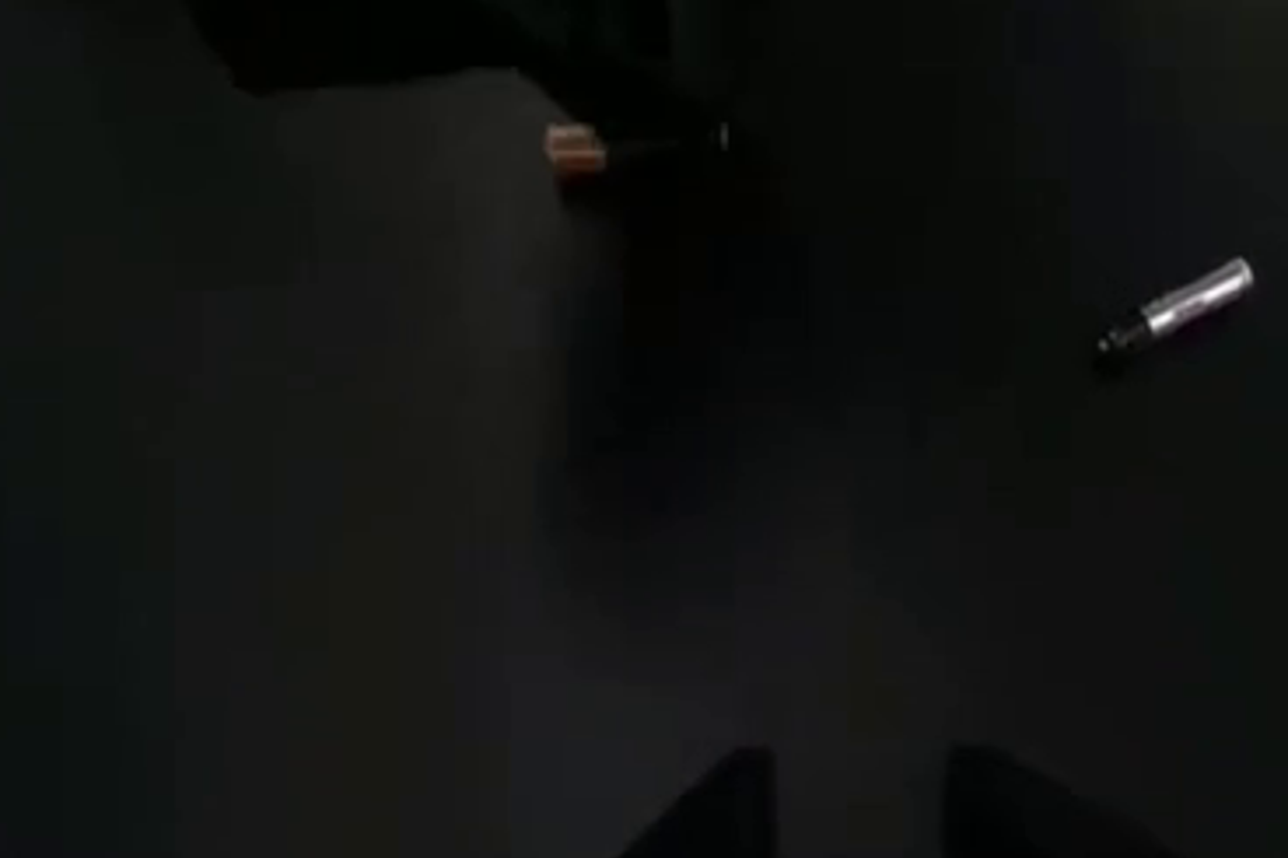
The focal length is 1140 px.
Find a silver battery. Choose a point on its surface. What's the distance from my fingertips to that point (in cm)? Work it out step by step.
Where the fingertips would meet: at (854, 783), depth ≈ 10.9 cm
Silver battery: at (1181, 306), depth ≈ 28.3 cm
Ahead = object depth - fingertip depth = 28.3 - 10.9 = 17.4 cm
Right of the fingertips ≈ 9.9 cm
Down from the fingertips ≈ -9.0 cm
Distance = sqrt(ahead^2 + right^2 + down^2) = sqrt(17.4^2 + 9.9^2 + (-9.0)^2) = 21.9 cm
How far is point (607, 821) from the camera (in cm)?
26.0
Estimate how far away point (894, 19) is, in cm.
32.8
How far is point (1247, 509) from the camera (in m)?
0.276
